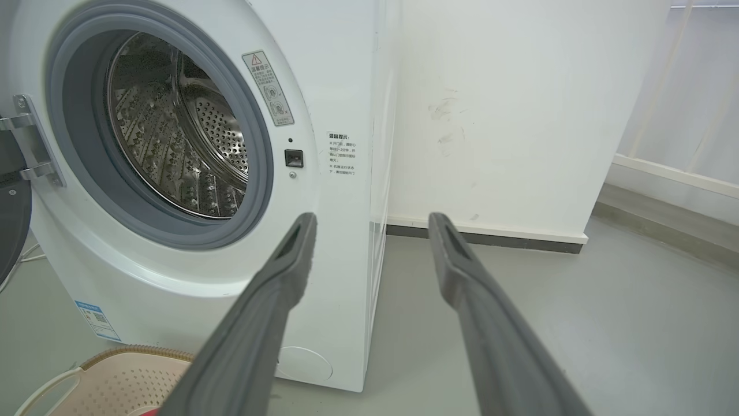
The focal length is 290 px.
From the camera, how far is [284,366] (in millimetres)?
530

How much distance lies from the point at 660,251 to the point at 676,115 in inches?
23.18

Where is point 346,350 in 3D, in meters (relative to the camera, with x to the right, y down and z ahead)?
(-0.038, 0.252, 0.488)

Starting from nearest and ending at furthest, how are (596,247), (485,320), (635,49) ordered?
(485,320) < (635,49) < (596,247)

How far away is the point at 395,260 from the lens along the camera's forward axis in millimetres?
952

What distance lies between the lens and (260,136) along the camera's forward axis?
0.347 metres

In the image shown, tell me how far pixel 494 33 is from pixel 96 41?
33.02 inches

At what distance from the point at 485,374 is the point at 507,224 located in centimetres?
102.4

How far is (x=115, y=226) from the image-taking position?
463mm

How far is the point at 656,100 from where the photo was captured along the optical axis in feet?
3.756

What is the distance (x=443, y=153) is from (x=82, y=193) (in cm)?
86.6

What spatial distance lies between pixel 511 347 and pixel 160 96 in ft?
2.852

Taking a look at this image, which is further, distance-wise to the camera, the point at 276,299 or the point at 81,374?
the point at 81,374

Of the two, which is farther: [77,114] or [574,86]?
[574,86]

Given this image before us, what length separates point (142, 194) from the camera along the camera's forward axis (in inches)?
19.89

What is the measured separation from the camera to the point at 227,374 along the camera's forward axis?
0.056 metres

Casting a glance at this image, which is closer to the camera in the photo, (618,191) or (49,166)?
(49,166)

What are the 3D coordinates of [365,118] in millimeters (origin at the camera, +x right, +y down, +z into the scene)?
(-3, -91, 301)

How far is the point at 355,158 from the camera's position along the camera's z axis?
32.3 centimetres

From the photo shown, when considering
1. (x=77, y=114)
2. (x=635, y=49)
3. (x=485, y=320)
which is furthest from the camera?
(x=635, y=49)

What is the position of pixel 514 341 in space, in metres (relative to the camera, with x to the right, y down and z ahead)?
(0.034, 0.032, 0.064)

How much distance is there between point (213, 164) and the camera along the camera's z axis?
79.6cm

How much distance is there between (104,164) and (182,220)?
0.486ft
